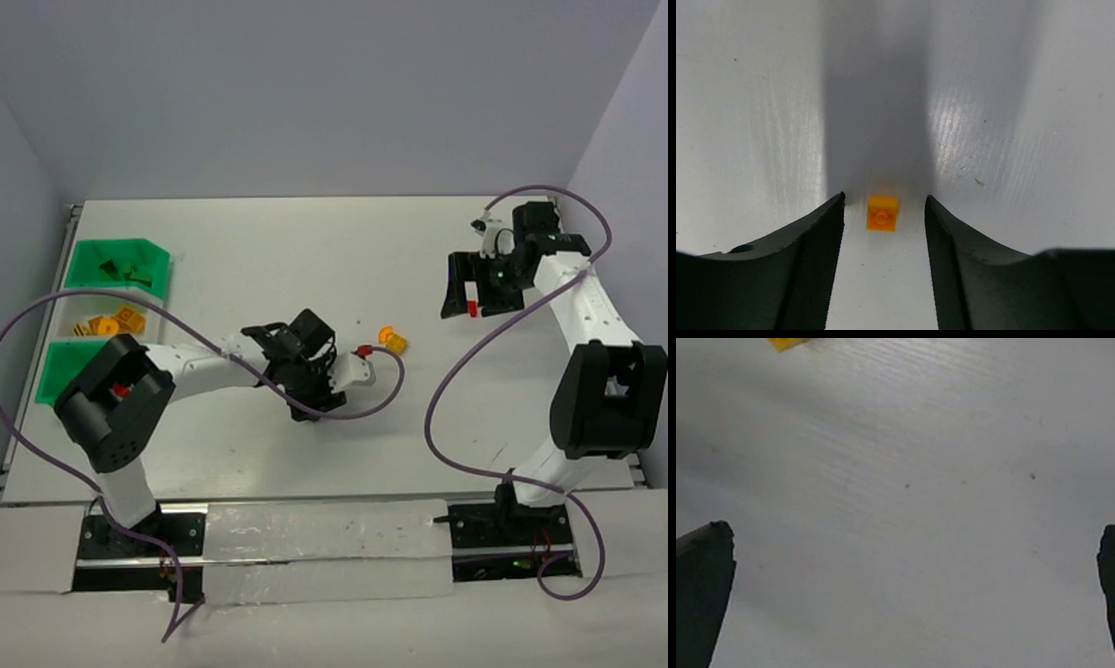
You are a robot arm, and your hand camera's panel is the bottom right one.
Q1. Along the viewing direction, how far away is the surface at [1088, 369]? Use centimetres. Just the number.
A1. 23.5

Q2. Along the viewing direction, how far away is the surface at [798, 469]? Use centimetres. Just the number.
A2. 31.2

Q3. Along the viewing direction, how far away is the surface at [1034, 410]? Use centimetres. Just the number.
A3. 25.1

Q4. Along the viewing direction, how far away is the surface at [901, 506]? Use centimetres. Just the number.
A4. 29.8

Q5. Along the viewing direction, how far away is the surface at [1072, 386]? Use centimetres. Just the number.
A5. 24.1

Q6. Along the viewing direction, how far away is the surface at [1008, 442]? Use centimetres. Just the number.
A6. 26.2

